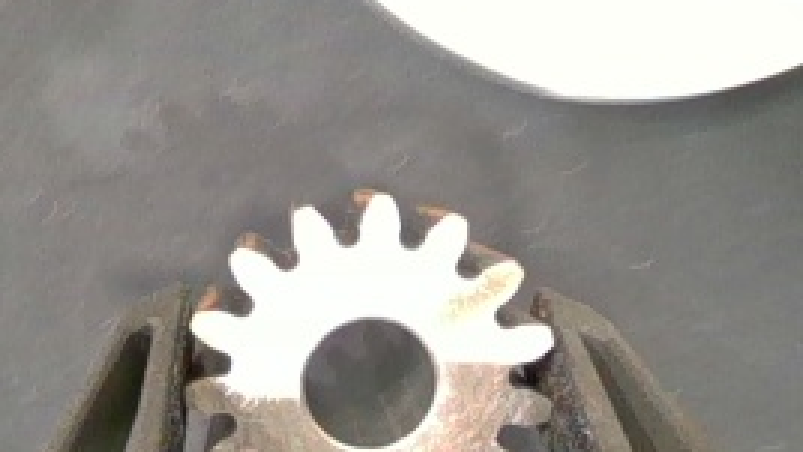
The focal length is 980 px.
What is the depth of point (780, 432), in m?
0.18
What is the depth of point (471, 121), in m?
0.18
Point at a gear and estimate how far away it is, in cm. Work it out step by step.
Position in the image: (373, 279)
Edge pixels: (232, 363), (524, 386)
Apparent size = √((524 − 232)² + (386 − 363)²) = 293 px
True size ≈ 3.3 cm
Distance from the camera = focal length × true size ÷ apparent size = 980 × 3.3 ÷ 293 = 11.0 cm
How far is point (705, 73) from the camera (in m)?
0.17
